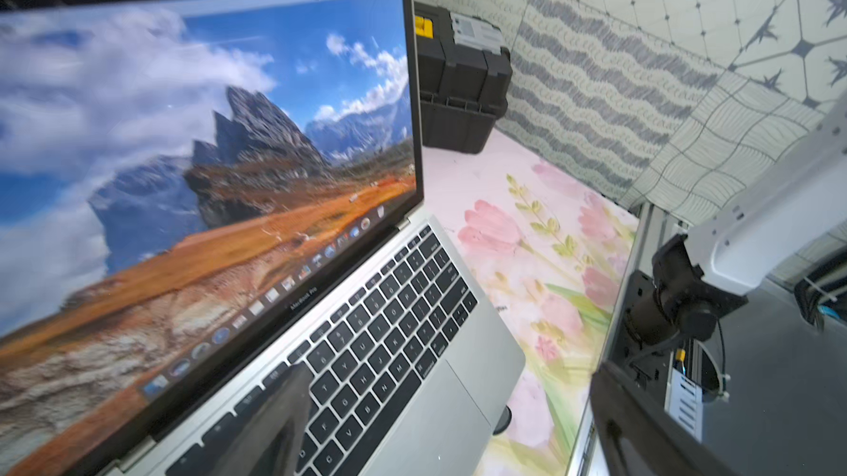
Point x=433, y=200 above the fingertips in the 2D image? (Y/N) Y.
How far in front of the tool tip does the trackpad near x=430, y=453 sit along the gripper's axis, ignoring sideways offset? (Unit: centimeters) About 9.3 cm.
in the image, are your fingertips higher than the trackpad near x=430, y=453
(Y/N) Y.
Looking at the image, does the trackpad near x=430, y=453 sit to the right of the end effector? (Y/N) N
